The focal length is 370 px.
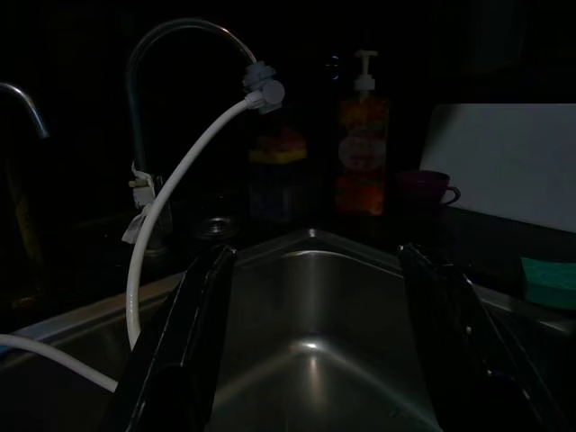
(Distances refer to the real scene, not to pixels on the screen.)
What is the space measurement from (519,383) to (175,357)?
2.37 inches

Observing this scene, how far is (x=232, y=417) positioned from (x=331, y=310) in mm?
211

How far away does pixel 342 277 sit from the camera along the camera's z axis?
1.835ft

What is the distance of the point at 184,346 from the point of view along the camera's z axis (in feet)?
0.219

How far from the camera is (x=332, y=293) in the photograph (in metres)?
0.570

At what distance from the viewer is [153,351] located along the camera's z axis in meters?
0.066

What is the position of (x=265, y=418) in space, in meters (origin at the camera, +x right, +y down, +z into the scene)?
(-0.030, 0.285, 0.498)

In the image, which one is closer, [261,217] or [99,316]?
[99,316]

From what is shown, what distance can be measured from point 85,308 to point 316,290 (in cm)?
32.4

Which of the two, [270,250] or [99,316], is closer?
[99,316]

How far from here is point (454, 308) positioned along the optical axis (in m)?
0.074

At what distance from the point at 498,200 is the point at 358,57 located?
1.133ft

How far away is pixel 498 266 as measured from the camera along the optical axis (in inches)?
18.13

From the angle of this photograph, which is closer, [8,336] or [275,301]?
[8,336]

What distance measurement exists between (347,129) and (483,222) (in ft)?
0.918

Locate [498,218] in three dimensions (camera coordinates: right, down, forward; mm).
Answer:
(365, 5, 615)

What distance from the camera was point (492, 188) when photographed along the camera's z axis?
0.626m

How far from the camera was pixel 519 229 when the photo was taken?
56.8 centimetres

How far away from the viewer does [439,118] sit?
27.13 inches

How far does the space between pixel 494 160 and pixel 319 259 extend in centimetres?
35.9

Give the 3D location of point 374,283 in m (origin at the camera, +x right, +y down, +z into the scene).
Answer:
(0.128, 0.101, 0.527)
